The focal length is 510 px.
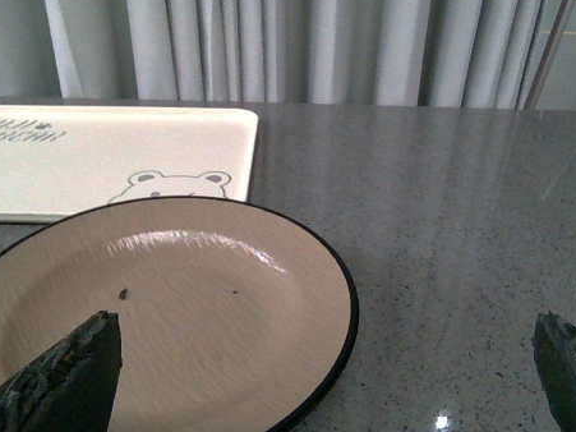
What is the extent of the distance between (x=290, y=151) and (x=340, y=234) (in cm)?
17.3

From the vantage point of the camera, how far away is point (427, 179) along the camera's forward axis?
1.695ft

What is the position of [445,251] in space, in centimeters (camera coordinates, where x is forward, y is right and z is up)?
(40.8, 12.5, -2.8)

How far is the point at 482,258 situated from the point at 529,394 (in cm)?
13.1

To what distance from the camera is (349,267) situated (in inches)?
15.18

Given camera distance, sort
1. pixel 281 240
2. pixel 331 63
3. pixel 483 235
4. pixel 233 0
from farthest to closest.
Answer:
pixel 331 63 > pixel 233 0 > pixel 483 235 > pixel 281 240

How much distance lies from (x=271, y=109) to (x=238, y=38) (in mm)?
102

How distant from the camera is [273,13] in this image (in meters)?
0.65

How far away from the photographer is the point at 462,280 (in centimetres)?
37.6

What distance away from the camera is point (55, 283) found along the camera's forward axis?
30.7cm

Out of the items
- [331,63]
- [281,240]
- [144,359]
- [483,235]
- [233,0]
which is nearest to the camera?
[144,359]

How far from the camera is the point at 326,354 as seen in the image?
247 mm

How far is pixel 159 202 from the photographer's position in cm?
36.3

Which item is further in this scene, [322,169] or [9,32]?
[9,32]

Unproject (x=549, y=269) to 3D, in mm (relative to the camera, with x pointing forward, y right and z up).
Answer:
(389, 199, -40)

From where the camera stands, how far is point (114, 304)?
312 mm

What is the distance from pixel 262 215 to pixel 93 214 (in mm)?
116

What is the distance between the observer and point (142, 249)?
1.129ft

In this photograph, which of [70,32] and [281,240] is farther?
[70,32]

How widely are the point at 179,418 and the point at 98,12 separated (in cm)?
59.4

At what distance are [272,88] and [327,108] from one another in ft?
0.27

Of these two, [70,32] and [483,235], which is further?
[70,32]

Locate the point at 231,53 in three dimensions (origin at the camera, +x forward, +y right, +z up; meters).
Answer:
(0.680, -0.076, 0.219)
